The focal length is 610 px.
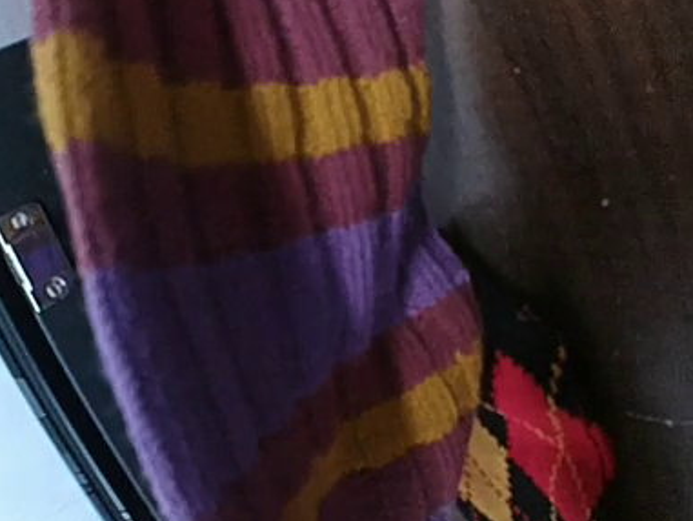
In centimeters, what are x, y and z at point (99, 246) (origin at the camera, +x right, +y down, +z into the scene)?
(-2.2, -0.2, 5.3)

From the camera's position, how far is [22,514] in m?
0.403

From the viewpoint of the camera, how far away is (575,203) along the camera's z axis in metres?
0.106

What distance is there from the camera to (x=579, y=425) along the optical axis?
0.389ft

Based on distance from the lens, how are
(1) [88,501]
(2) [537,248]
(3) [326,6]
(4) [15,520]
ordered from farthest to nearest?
(1) [88,501]
(4) [15,520]
(2) [537,248]
(3) [326,6]

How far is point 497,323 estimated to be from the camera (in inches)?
5.03

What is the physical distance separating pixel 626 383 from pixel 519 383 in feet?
0.075

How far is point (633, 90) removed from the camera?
0.088 m

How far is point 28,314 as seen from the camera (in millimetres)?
367

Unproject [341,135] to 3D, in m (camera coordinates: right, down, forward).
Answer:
(-0.001, -0.017, 0.085)

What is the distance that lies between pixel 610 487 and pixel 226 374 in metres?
0.104

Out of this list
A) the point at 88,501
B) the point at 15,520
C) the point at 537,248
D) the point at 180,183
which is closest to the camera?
the point at 180,183

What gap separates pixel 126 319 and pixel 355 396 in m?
0.049

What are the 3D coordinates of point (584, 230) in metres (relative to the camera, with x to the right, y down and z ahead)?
(0.044, -0.006, 0.108)

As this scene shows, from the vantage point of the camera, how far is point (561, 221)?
0.365 ft

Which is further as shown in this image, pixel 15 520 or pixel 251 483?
pixel 15 520

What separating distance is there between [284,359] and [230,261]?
1.5 cm

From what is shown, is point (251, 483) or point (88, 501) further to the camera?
point (88, 501)

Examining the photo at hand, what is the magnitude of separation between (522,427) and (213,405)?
0.293ft

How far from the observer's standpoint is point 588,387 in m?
0.122

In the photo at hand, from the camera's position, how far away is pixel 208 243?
65 mm

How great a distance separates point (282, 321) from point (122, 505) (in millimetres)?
409
